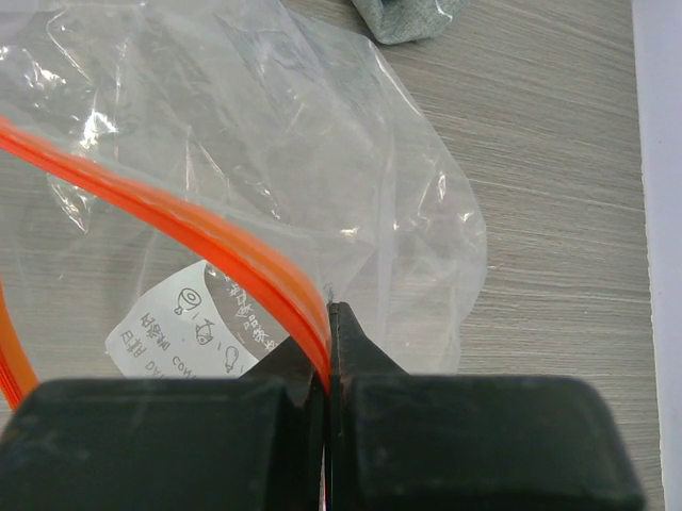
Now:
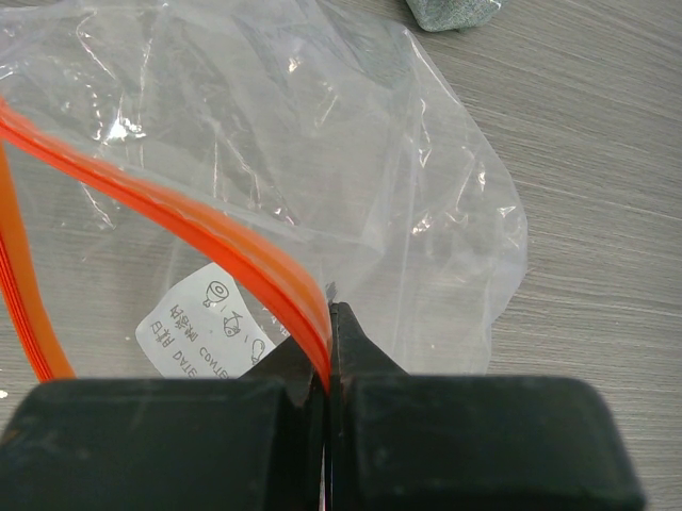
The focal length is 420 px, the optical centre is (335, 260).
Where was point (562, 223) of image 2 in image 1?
[526, 219]
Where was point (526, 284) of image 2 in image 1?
[496, 280]
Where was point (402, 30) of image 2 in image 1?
[366, 43]
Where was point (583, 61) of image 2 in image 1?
[537, 65]
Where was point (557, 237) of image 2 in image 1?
[523, 234]
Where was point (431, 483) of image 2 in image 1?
on the gripper
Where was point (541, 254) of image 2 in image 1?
[508, 250]
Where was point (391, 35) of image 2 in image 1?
[355, 47]
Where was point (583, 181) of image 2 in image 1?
[544, 179]
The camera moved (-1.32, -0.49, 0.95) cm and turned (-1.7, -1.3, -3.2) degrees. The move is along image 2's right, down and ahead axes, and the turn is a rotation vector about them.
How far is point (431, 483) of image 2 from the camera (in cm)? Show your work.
In image 1: it moves with the camera, so can't triangulate
Estimated depth ≈ 3.0 cm
